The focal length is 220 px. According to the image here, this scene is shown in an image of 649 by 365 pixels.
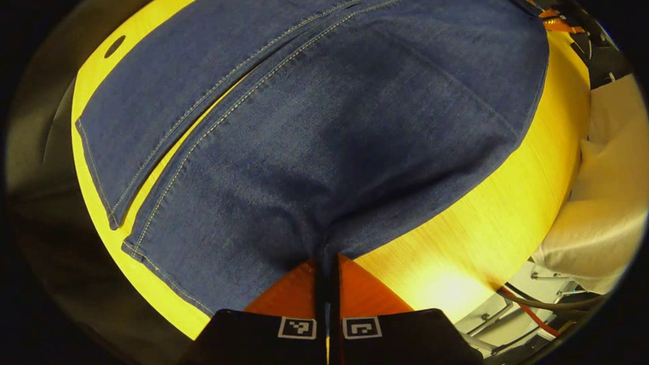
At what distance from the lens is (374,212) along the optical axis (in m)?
0.143

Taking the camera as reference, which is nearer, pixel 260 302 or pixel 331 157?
pixel 260 302

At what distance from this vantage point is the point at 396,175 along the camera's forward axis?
0.470ft

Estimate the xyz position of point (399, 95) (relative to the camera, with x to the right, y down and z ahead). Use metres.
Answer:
(0.055, -0.072, 0.142)

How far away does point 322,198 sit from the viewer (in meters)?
0.148

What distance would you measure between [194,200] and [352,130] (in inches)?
5.35

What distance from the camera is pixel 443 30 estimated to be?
0.136 metres

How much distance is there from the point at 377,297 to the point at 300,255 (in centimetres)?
6.9

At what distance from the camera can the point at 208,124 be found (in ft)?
0.498

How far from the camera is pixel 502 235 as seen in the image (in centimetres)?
13.9

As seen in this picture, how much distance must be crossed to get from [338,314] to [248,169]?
0.393 ft

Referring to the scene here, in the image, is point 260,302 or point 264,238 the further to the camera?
point 264,238

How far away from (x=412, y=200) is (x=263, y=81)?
0.487 ft

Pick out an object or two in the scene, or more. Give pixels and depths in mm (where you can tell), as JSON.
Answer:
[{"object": "yellow table", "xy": [492, 222], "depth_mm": 140}, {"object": "cuffs", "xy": [135, 246]}, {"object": "jeans", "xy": [328, 106], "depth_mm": 145}]

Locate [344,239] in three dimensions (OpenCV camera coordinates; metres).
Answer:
(0.014, 0.044, 0.144)

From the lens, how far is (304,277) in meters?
0.117

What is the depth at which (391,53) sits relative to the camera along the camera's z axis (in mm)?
141
